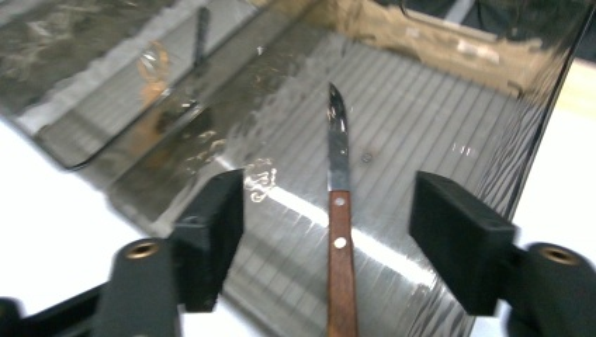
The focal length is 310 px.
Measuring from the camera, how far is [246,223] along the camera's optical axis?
208 millimetres

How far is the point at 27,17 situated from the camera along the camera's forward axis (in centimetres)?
35.3

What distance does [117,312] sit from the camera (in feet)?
0.160

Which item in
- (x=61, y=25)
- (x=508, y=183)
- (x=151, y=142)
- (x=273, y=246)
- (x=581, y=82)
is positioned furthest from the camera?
(x=61, y=25)

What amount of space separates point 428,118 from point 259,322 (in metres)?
0.189

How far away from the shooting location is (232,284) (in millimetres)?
189

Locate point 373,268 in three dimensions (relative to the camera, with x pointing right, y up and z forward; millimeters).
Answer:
(46, -62, 187)

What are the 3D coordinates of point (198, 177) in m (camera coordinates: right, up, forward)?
(-0.073, -0.007, 0.226)

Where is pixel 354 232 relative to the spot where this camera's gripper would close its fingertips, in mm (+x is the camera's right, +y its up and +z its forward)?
(28, -35, 86)

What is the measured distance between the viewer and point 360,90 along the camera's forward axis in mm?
259

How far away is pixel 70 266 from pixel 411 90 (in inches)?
11.13

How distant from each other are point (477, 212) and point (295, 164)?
0.160m

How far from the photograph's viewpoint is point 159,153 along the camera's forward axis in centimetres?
18.6

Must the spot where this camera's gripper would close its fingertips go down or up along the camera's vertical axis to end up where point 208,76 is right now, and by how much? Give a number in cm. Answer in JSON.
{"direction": "up", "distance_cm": 6.4}

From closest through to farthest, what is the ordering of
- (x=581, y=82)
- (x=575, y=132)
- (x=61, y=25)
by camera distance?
(x=575, y=132)
(x=581, y=82)
(x=61, y=25)

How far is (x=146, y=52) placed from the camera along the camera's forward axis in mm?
307

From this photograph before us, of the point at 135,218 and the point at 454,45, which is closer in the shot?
the point at 135,218

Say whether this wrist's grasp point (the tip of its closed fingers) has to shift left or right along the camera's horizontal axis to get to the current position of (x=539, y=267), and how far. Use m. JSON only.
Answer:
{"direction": "right", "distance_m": 0.038}

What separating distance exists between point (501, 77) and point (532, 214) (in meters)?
0.115

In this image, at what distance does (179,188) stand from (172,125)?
0.182ft

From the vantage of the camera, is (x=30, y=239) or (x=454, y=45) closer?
(x=30, y=239)

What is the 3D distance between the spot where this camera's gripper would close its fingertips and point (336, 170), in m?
0.110

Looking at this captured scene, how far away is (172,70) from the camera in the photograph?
0.290 meters

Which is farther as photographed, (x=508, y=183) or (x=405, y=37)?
(x=405, y=37)

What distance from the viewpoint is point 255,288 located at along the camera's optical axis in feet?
0.611

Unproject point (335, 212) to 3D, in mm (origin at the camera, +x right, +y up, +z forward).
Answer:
(25, -29, 203)

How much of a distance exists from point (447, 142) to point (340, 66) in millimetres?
114
